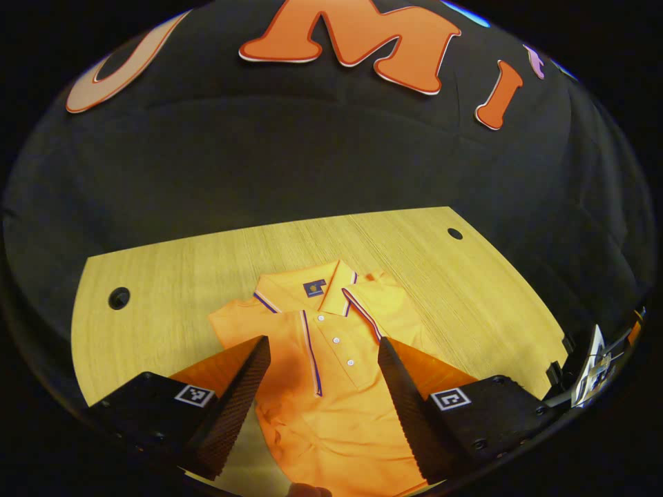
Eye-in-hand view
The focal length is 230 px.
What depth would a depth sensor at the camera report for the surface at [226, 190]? 14.4 in.
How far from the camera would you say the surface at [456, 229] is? 24.3 in.
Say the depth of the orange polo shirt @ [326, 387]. 9.4 in.
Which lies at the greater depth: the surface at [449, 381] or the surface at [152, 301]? The surface at [152, 301].
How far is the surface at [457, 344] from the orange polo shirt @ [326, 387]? 9.7 in.
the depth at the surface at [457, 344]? 12.4 in.
